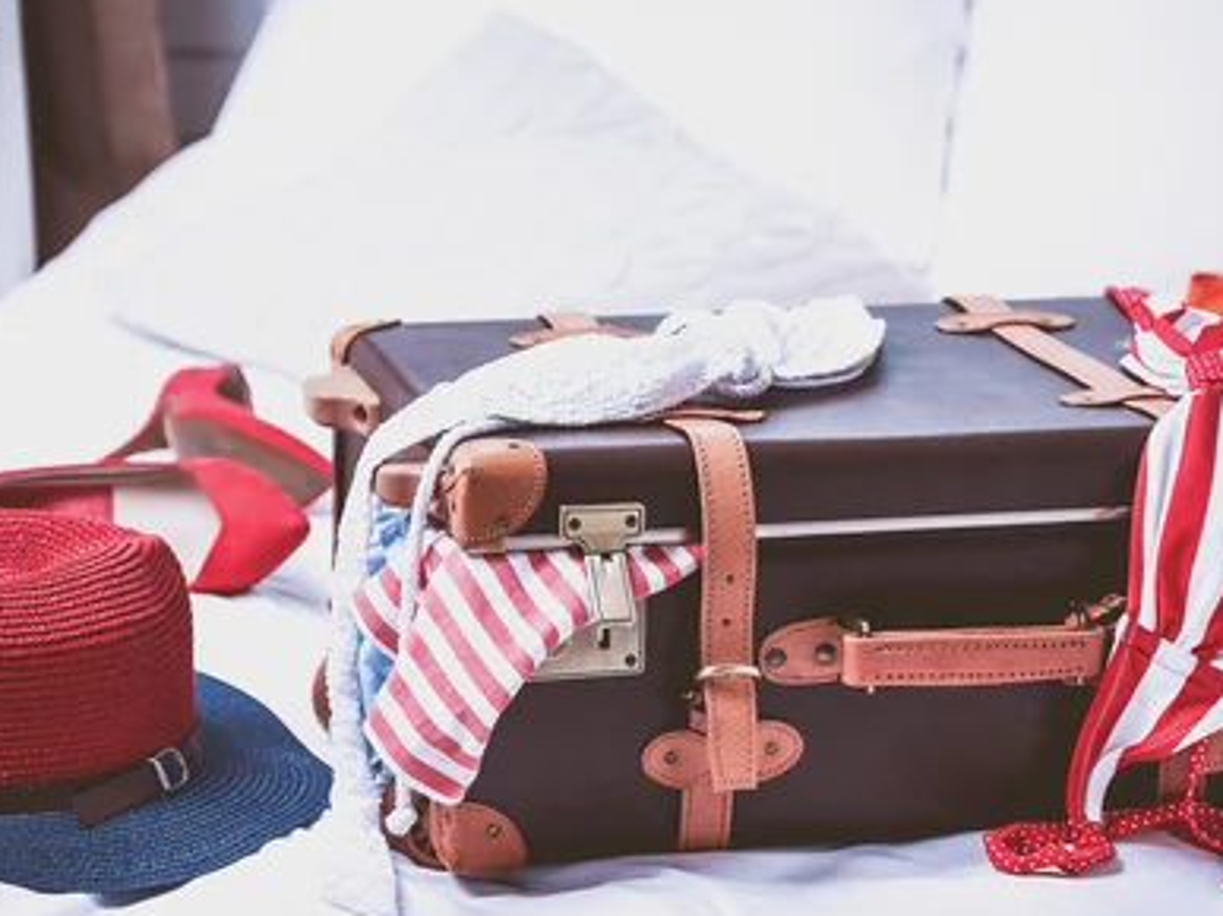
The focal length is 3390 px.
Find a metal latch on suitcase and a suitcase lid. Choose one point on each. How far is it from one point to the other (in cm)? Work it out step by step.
Metal latch on suitcase: pixel (605, 595), depth ≈ 157.4 cm
Suitcase lid: pixel (876, 431), depth ≈ 162.1 cm
Offset in the image plane ≈ 15.0 cm
Depth offset = 162.1 − 157.4 = 4.7 cm
Straight-line distance = √(offset in the image plane² + depth offset²) = √(15.0² + 4.7²) = 15.7 cm
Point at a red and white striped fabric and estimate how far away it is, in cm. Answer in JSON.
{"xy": [1202, 548], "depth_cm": 162.0}
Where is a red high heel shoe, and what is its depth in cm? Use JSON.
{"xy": [150, 500], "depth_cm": 199.0}
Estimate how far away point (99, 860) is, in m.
1.574
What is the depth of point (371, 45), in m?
2.571
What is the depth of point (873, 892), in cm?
158.9
